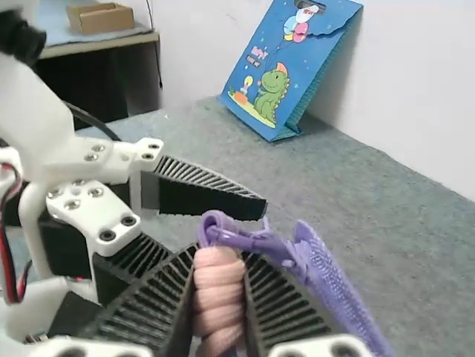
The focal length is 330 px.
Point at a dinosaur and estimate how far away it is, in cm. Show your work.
Pixel: (272, 91)
Edge pixels: (262, 117), (281, 63)
Apparent size = sqrt((281 - 262)^2 + (117 - 63)^2) = 57 px
Physical size ≈ 10.3 cm
Distance from the camera = focal length * physical size / apparent size = 330 * 10.3 / 57 = 59.6 cm
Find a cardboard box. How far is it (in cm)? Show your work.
Pixel: (100, 16)
Edge pixels: (69, 21), (133, 15)
Apparent size = sqrt((133 - 69)^2 + (21 - 15)^2) = 64 px
Physical size ≈ 22.4 cm
Distance from the camera = focal length * physical size / apparent size = 330 * 22.4 / 64 = 115.5 cm
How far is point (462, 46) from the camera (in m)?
0.438
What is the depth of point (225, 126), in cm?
66.0
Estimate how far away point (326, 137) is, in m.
0.631
